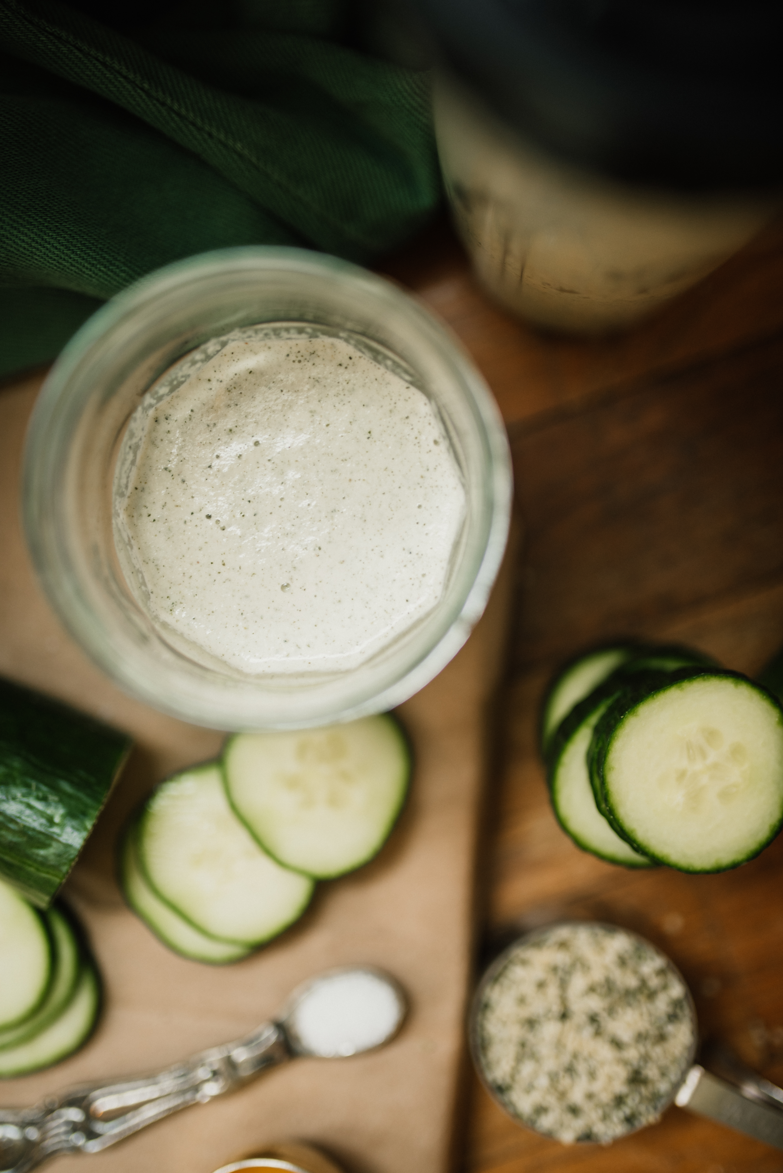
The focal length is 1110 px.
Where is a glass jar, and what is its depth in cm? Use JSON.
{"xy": [101, 427], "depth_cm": 21.7}
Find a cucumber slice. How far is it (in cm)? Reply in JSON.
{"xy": [319, 792], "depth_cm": 25.9}
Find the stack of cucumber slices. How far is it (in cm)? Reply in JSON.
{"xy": [260, 833], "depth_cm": 25.7}
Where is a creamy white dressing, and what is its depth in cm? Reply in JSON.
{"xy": [286, 503], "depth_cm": 21.4}
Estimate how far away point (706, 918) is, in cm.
27.2
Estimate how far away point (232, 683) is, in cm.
21.7
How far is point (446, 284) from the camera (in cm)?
27.3
